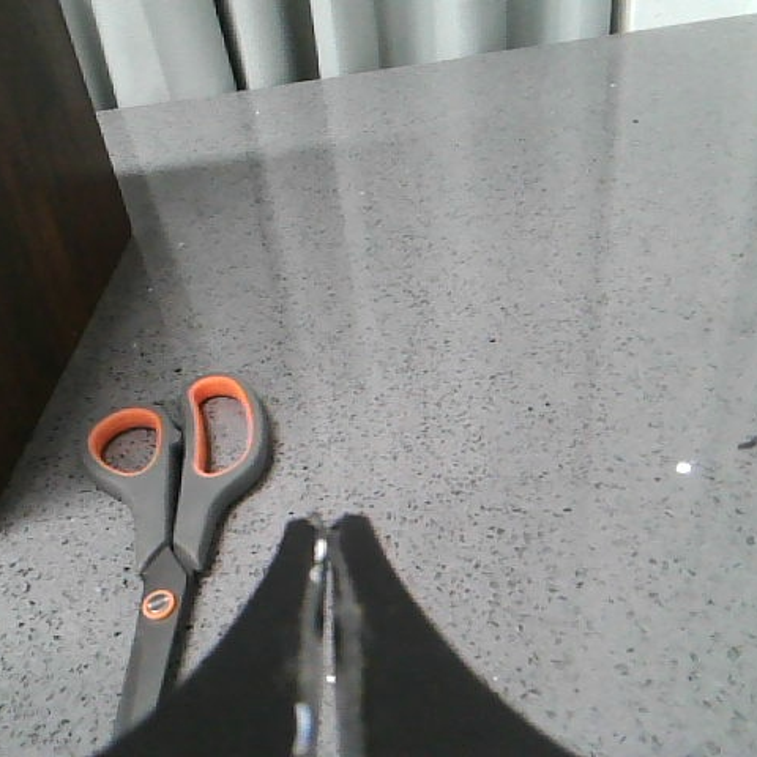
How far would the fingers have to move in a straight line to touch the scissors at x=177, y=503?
I estimate 0.186 m.

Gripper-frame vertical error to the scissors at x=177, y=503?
You'd move 0.082 m down.

